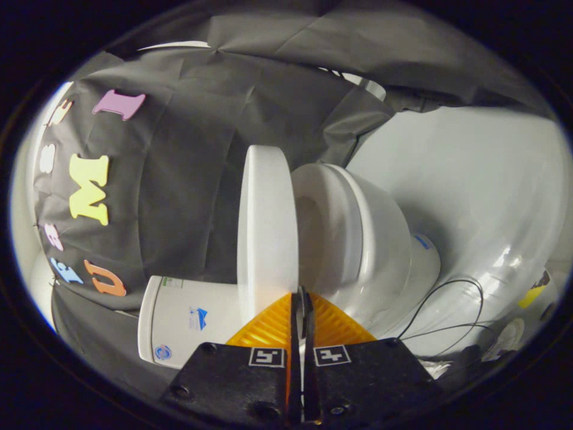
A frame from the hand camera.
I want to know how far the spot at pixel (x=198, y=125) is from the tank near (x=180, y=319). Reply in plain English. 86.5 cm or so.
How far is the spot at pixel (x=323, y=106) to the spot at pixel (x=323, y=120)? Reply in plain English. Estimated: 8.1 cm.
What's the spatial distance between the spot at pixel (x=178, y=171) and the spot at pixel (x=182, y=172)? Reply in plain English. roughly 2.6 cm
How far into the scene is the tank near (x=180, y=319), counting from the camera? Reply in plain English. That's 39.1 cm.
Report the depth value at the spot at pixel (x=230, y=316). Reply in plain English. The camera is 46.8 cm from the spot at pixel (x=230, y=316).
